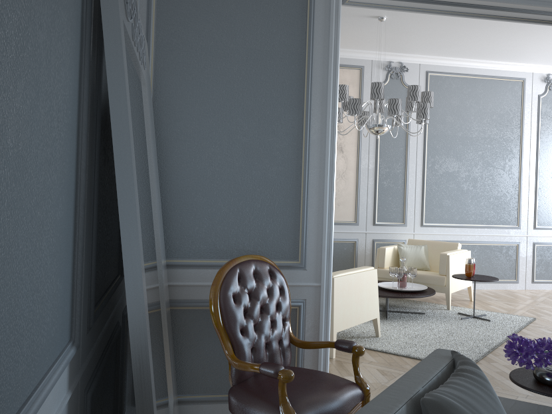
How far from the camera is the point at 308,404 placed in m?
2.33

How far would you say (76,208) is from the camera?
1383 mm

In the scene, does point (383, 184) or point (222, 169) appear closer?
point (222, 169)

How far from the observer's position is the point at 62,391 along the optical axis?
1306mm

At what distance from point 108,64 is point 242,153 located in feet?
5.17

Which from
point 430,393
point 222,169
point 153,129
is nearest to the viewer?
point 430,393

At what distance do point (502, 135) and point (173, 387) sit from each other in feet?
18.7

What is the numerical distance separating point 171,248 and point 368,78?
4.50m

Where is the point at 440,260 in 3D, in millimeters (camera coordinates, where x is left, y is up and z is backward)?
(-1628, -525, -5788)

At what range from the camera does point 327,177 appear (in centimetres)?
297

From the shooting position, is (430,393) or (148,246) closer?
(430,393)

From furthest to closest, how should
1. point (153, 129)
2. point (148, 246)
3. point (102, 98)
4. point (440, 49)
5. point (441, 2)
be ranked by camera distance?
point (440, 49) → point (441, 2) → point (153, 129) → point (148, 246) → point (102, 98)

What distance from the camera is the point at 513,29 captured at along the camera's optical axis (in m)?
5.54

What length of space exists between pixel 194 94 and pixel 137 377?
1752mm

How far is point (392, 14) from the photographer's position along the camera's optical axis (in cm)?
523

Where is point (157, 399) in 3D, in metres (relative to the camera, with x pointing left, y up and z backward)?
(0.36, -0.57, -1.80)

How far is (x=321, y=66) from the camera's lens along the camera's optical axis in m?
2.96

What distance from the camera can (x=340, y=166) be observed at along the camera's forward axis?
6736 millimetres

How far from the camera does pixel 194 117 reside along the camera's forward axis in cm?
287

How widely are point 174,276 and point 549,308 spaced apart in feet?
15.2

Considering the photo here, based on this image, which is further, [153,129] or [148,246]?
[153,129]

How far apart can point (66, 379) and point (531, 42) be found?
19.5ft

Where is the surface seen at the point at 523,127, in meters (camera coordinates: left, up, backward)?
(-3.03, 0.96, -7.07)
